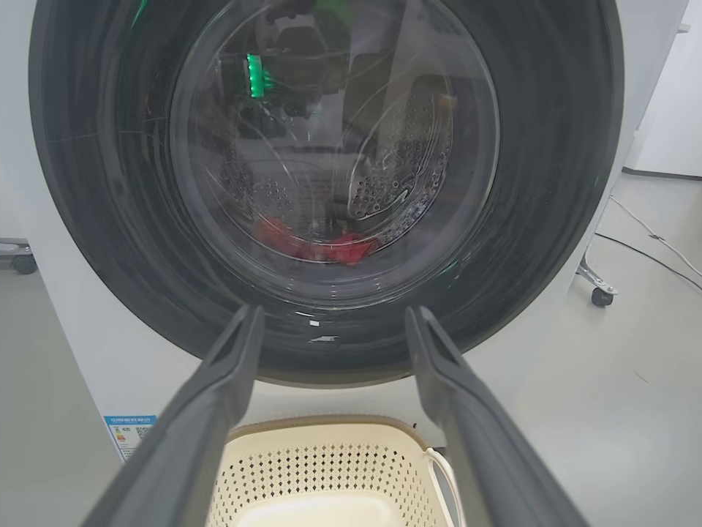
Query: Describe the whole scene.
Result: A gripper with two grey fingers faces the round glass door of a white front-loading washing machine, with something red inside the drum. A cream perforated basket sits below the door. The floor around the machine is pale and shiny, with cables and wheeled legs off to the right.
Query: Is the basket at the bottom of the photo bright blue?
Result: No, it's cream-coloured.
Query: i need the depth for the spot at pixel (117, 161)
(in inches)
Result: ~10.4 inches
Query: distance from camera to the spot at pixel (84, 468) (inches)?
Result: ~18.3 inches
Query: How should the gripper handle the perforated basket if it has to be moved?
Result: Grip it gently by the rim and keep it level so that nothing tips out.
Query: Find the distance between the crumpled red clothes located at (351, 250) and the camera. (in inches)
Result: ~15.7 inches
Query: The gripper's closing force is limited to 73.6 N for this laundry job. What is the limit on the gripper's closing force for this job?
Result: The closing force is limited to 73.6 N.
